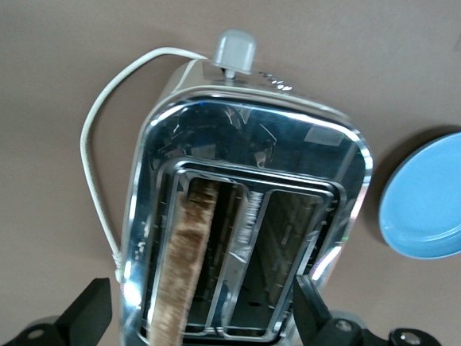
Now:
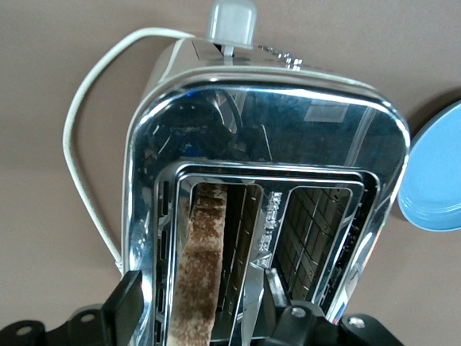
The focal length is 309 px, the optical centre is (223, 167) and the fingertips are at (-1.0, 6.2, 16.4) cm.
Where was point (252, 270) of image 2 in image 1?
[233, 260]
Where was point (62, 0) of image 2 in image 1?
[96, 17]
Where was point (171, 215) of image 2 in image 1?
[168, 203]
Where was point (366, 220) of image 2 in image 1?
[332, 226]
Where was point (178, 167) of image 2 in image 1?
[178, 162]
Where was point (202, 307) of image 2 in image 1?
[185, 276]
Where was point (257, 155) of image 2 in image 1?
[245, 160]
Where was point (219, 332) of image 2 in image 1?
[198, 318]
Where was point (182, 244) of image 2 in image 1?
[175, 226]
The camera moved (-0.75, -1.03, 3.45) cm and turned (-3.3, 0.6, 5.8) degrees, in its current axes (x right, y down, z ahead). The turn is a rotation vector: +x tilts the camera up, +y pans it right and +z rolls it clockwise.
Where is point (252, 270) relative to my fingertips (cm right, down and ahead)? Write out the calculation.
Same point in image 1: (233, 260)
Lens distortion: small
Without the rotation = (233, 260) rotated by (3.3, -0.6, -5.8) degrees = (238, 240)
Parallax in y = 240 - 270 = -30 px
Pixels from centre = 240 - 167 = 73 px
Depth = (focal length * move down - pixels from centre * move ahead) / parallax = (309 * (-1.03) - 73 * 3.45) / (-30) = (-318.27 - 251.85) / (-30) = -570.12 / (-30) = 19.0 cm
Right of the camera = (x - centre x) * depth / focal length = (252 - 223) * 19.0 / 309 = 1.8 cm
Down from the camera = (y - centre y) * depth / focal length = (270 - 167) * 19.0 / 309 = 6.3 cm
From the fingertips = (right, down, depth) - fingertips = (1.8, 6.3, 19.0) - (-1.0, 6.2, 16.4) = (2.8, 0.1, 2.6) cm
Is that point where the fingertips would close? no
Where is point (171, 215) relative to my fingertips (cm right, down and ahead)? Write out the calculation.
Same point in image 1: (168, 203)
Lens distortion: small
Without the rotation = (168, 203) rotated by (3.3, -0.6, -5.8) degrees = (168, 191)
Parallax in y = 191 - 215 = -24 px
Pixels from centre = 191 - 167 = 24 px
Depth = (focal length * move down - pixels from centre * move ahead) / parallax = (309 * (-1.03) - 24 * 3.45) / (-24) = (-318.27 - 82.8) / (-24) = -401.07 / (-24) = 16.7 cm
Right of the camera = (x - centre x) * depth / focal length = (171 - 223) * 16.7 / 309 = -2.8 cm
Down from the camera = (y - centre y) * depth / focal length = (215 - 167) * 16.7 / 309 = 2.6 cm
From the fingertips = (right, down, depth) - fingertips = (-2.8, 2.6, 16.7) - (-1.0, 6.2, 16.4) = (-1.8, -3.6, 0.3) cm
Is that point where the fingertips would close? no
